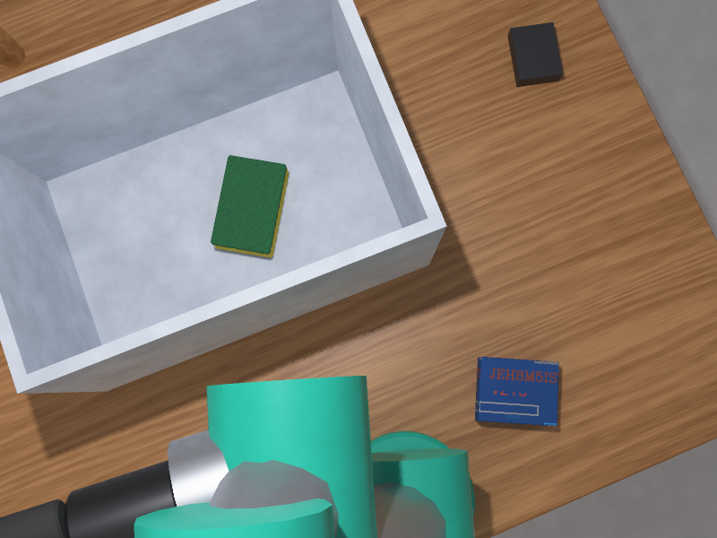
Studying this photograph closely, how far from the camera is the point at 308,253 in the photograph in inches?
34.78

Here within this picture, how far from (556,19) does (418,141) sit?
0.22m

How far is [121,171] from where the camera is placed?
901 mm

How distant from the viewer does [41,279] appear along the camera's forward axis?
30.31 inches

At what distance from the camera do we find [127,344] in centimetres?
65.5

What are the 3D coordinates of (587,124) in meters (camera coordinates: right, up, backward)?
(0.260, 0.164, -0.901)

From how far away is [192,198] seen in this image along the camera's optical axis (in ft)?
2.94

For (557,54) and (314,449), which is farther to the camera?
(557,54)

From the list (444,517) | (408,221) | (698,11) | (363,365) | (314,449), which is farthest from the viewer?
(698,11)

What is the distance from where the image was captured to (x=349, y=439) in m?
0.49

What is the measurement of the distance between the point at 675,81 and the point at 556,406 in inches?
49.79

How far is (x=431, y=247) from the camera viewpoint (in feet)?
2.46

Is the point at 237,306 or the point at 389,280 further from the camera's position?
the point at 389,280

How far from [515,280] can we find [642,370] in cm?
16.7

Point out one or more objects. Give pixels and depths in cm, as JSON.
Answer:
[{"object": "box", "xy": [535, 54], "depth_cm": 89.2}, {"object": "sponge", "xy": [250, 206], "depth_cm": 86.1}]

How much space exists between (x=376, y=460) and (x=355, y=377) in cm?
18.9

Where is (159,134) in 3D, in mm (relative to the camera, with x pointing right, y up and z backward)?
(-224, 151, -897)

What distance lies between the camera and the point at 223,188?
0.86 meters
